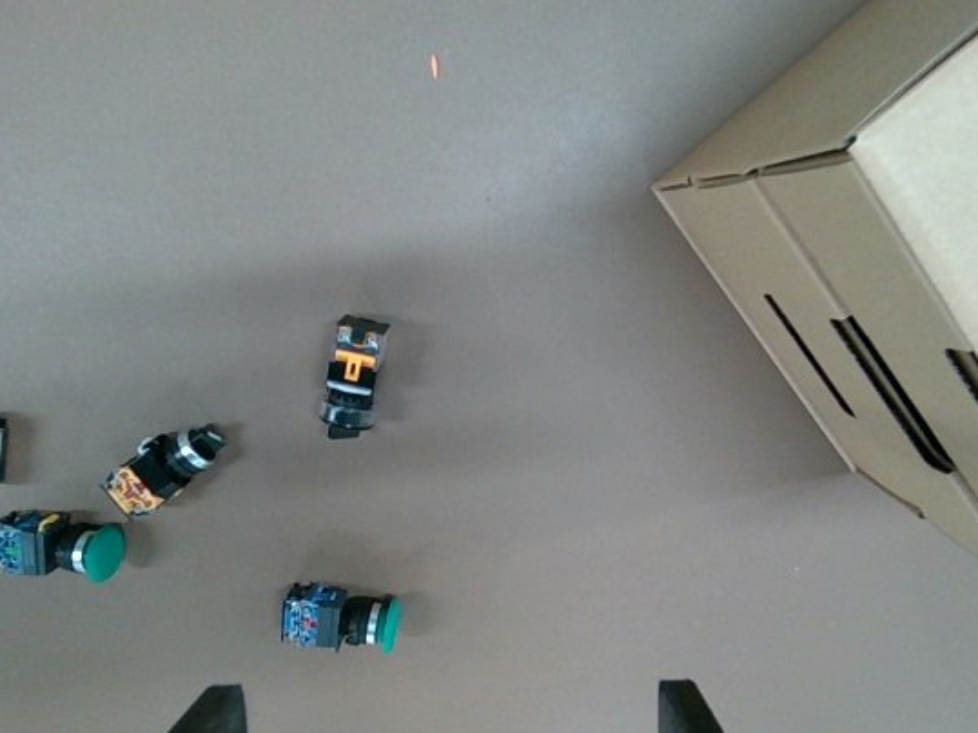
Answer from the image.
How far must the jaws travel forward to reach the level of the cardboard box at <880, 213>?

51 millimetres

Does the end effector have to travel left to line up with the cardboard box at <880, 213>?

no

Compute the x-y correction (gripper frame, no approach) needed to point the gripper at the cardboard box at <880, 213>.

right by 122 millimetres; up by 120 millimetres

